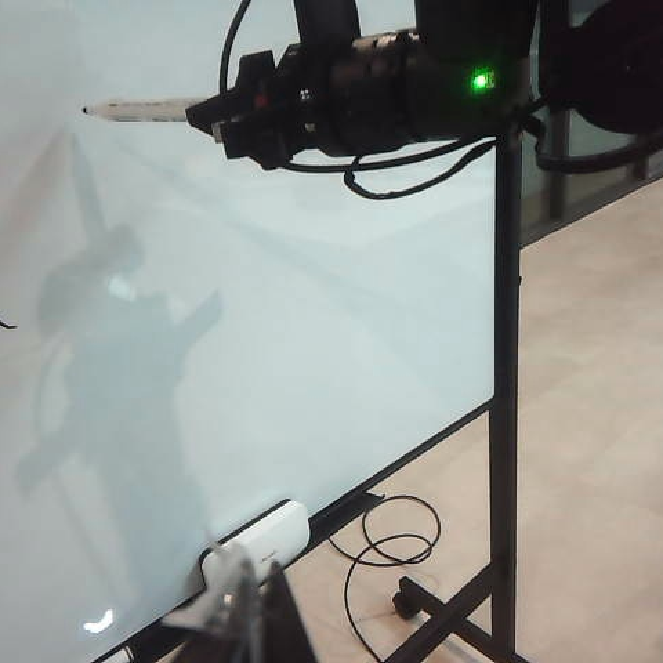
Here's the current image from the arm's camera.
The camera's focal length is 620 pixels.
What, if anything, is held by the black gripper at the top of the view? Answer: A white marker pen
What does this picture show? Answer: A black robot arm holds a pen up near a whiteboard on a black wheeled stand, with a white object on the board's lower ledge and a cable on the pale floor.
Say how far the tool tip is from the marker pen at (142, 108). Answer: 40.2 cm
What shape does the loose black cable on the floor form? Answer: Loops
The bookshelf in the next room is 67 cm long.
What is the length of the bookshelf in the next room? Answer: The bookshelf in the next room is 67 cm long.
